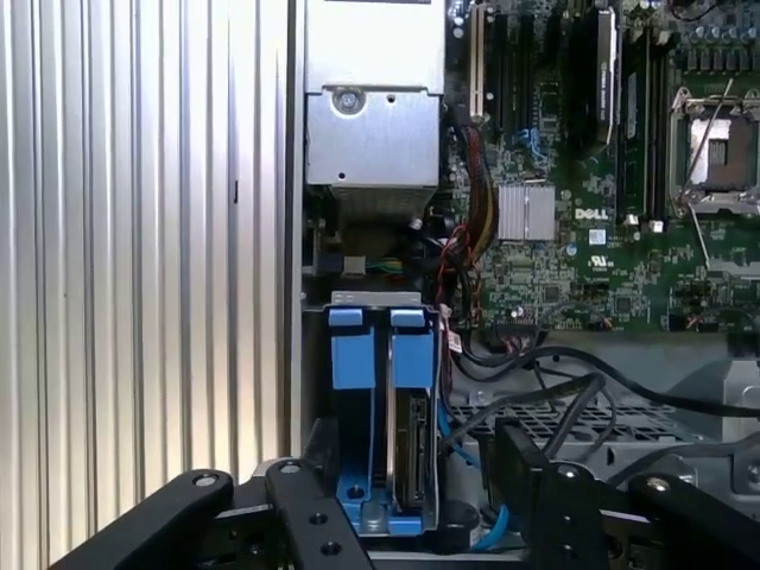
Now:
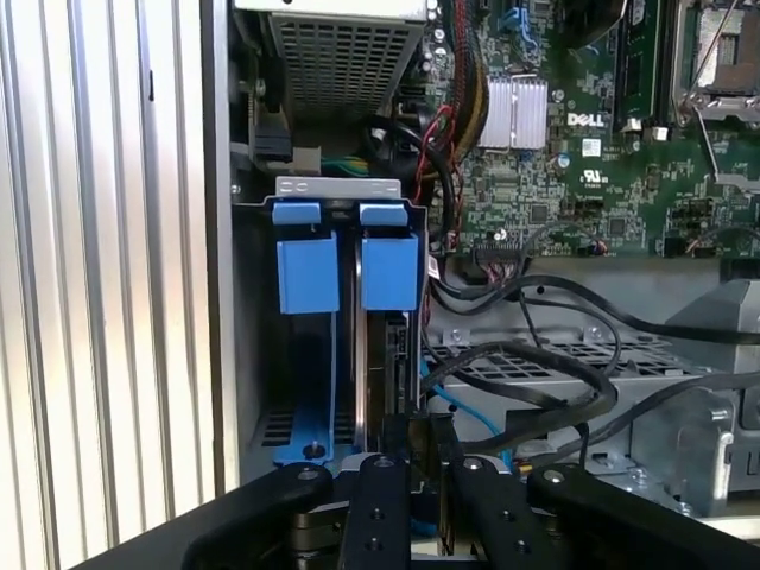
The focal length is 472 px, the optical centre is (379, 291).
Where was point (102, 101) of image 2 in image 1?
[199, 207]
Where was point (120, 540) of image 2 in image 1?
hidden
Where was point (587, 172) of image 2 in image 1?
[594, 258]
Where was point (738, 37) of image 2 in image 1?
[727, 141]
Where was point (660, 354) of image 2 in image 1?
[663, 420]
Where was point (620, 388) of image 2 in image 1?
[616, 451]
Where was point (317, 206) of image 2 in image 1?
[360, 312]
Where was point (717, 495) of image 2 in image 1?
hidden
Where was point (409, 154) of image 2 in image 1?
[434, 254]
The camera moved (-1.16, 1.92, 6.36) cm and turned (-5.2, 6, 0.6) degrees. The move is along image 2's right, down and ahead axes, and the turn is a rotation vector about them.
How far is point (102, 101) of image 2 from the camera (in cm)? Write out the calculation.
Same point in image 1: (199, 207)
Lens distortion: small
Corrected for the turn = (199, 207) rotated by (5.2, -6, -0.6) degrees = (134, 159)
Parallax in y = 159 - 101 = 58 px
Pixels from centre = 159 - 291 = -132 px
Depth = (focal length * move down - pixels from centre * move ahead) / parallax = (472 * 1.92 - (-132) * 6.36) / 58 = (906.24 - (-839.52)) / 58 = 1745.76 / 58 = 30.1 cm
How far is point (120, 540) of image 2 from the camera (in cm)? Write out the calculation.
Same point in image 1: hidden, so can't triangulate
Depth: about 31.7 cm
